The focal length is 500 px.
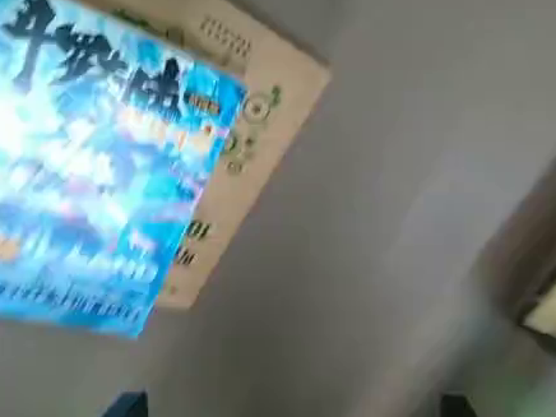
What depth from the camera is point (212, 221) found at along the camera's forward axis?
391mm

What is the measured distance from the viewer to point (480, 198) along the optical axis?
1.690ft

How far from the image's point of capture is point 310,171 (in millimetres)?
424

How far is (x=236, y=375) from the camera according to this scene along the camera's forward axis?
0.51 m

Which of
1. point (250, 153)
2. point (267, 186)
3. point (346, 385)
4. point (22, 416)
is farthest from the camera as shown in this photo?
point (346, 385)

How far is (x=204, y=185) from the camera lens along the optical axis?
0.34 m

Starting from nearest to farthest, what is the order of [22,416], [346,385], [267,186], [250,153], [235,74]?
[235,74] < [250,153] < [267,186] < [22,416] < [346,385]

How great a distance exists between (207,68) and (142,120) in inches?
2.01

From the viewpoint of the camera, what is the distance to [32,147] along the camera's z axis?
30.6 centimetres

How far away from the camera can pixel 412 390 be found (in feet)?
2.15

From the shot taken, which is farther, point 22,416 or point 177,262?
point 22,416

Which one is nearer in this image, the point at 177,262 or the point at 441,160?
the point at 177,262

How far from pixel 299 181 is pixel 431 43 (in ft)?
0.52

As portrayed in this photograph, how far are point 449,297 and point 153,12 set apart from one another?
17.78 inches

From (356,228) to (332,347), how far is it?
0.16 metres

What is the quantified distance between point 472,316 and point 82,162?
50.8 centimetres

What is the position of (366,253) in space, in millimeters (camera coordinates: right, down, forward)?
(90, 45, 494)

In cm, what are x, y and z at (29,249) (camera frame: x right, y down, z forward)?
(-16.0, 2.7, 33.5)

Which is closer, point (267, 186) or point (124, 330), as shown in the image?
point (124, 330)

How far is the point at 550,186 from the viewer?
0.55 meters

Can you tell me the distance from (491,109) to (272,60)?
0.24 meters

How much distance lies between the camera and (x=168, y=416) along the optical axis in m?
0.51

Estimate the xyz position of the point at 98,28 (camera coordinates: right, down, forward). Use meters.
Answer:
(-0.098, -0.098, 0.288)
